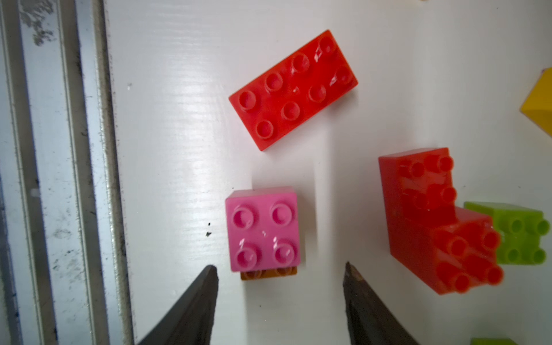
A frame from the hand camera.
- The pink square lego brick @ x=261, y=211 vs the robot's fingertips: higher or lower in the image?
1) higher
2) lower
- 1
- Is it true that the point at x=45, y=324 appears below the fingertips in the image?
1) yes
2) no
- 1
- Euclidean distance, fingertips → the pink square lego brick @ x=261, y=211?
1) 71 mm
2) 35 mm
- 2
